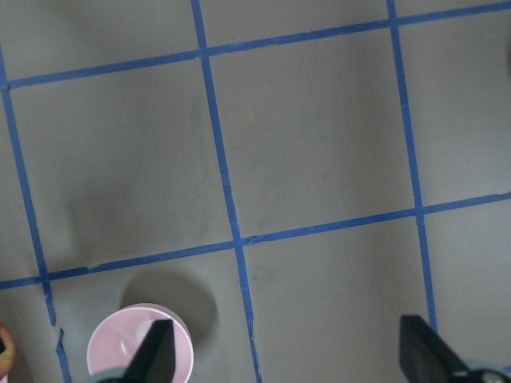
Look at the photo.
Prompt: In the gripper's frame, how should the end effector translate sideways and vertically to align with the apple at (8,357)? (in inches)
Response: 10.8 in to the left and 5.4 in down

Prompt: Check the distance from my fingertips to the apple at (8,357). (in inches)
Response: About 14.7 in

